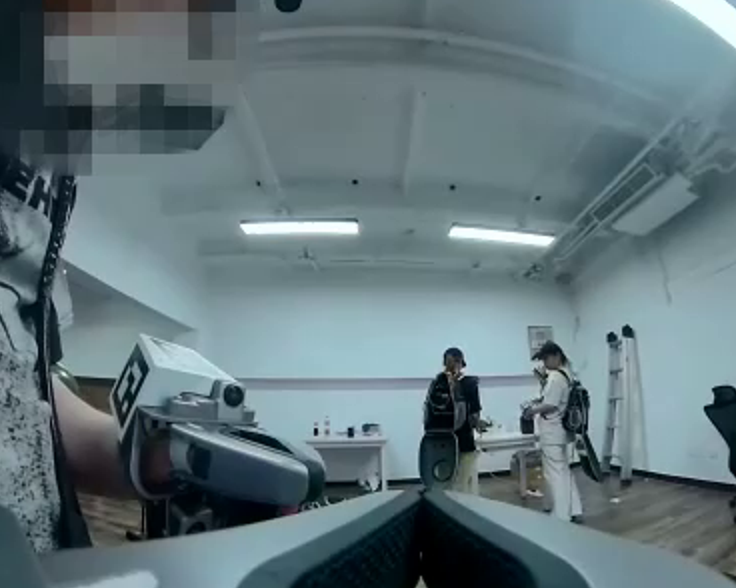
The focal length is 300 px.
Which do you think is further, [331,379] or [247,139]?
[331,379]

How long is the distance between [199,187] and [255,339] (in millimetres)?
2005

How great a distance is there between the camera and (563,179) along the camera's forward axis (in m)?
2.837

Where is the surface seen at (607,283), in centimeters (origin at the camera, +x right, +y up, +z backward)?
(321.0, 26.2, -335.9)

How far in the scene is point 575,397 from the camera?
1871 millimetres

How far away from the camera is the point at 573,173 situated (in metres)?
2.737

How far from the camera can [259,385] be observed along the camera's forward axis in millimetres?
3863

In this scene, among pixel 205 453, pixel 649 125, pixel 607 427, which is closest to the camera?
pixel 205 453

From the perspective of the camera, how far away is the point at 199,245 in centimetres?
416.4

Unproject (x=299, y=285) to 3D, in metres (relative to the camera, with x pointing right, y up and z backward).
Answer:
(-0.963, 0.134, -4.290)

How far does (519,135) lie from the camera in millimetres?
2469

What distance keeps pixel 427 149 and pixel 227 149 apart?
1934 millimetres

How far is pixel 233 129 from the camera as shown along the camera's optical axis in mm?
2651

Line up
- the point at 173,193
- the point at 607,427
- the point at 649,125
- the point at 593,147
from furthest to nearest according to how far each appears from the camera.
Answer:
the point at 173,193 > the point at 607,427 > the point at 593,147 > the point at 649,125

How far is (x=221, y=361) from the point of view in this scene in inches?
156.87

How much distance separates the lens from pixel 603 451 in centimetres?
268.4

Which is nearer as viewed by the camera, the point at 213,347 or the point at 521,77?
the point at 521,77

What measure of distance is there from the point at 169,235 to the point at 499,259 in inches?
170.67

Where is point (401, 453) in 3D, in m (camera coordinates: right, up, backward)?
(0.373, -2.017, -3.493)

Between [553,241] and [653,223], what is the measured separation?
113.2 centimetres

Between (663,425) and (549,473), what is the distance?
184.6 cm

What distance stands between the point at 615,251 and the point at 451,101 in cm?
291.4

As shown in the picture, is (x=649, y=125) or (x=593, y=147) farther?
(x=593, y=147)
